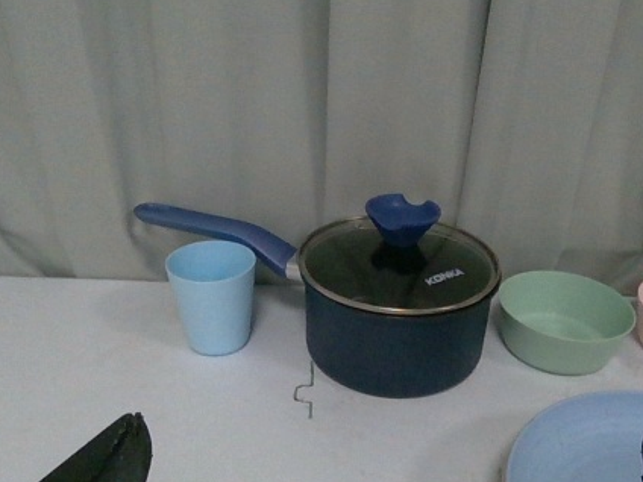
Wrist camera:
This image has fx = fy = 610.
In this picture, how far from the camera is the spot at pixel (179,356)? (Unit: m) The camera is 0.543m from the spot at pixel (179,356).
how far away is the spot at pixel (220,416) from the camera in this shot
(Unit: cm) 47.2cm from the camera.
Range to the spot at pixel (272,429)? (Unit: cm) 45.8cm from the camera.
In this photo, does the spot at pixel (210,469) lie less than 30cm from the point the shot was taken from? no
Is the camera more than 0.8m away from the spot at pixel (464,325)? no
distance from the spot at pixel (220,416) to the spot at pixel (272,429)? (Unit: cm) My estimate is 4.5cm.
